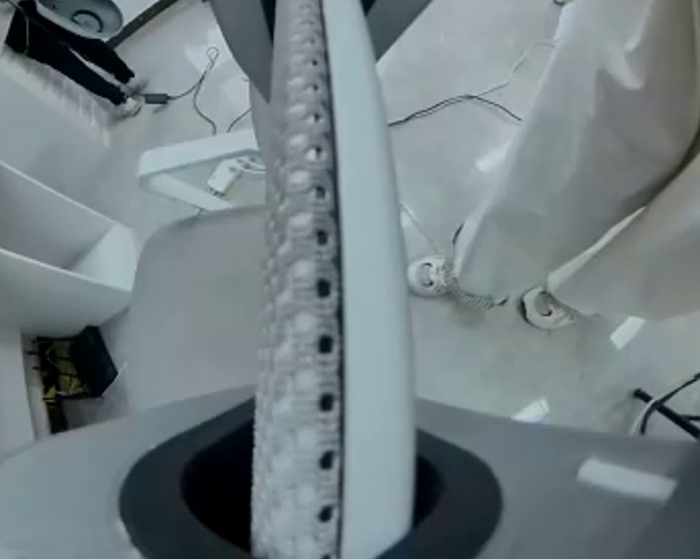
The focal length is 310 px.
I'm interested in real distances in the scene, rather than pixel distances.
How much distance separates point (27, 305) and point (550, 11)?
2.394 m

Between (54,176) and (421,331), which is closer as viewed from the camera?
(421,331)

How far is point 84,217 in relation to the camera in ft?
2.861

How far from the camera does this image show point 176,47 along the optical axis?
52.65 inches

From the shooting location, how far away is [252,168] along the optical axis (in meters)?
1.040

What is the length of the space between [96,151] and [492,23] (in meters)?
2.054

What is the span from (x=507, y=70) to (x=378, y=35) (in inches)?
49.39

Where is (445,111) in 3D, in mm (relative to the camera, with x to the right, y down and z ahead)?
(352, -572, 970)

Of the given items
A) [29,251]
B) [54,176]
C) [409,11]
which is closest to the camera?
[409,11]

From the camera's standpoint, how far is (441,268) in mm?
829

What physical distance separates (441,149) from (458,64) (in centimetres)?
41.9

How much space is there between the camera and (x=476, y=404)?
2.560ft

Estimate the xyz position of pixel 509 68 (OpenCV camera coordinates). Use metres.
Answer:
(0.637, -0.766, 0.963)

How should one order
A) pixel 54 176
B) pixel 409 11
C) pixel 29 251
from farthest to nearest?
1. pixel 54 176
2. pixel 29 251
3. pixel 409 11

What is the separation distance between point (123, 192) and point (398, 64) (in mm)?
1345

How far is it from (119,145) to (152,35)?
1025 mm

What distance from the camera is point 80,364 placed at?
954 millimetres

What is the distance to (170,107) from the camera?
3.991 feet

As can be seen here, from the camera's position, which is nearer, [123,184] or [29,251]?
[29,251]

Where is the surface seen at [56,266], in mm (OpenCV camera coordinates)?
(-1232, -10, 959)

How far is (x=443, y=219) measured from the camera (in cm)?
89.9

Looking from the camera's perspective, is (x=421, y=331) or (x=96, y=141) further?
(x=96, y=141)

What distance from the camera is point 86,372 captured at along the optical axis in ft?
3.097
